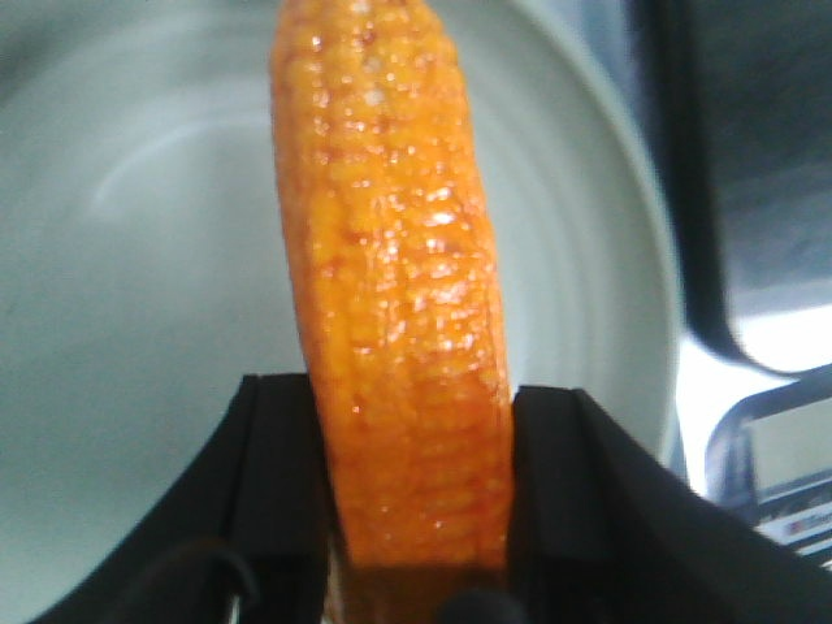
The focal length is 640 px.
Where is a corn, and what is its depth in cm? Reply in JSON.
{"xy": [388, 234], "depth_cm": 9.0}
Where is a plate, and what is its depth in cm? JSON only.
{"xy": [146, 285], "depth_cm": 15.7}
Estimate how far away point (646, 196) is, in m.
0.153
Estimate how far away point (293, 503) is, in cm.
8.3
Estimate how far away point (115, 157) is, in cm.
15.5
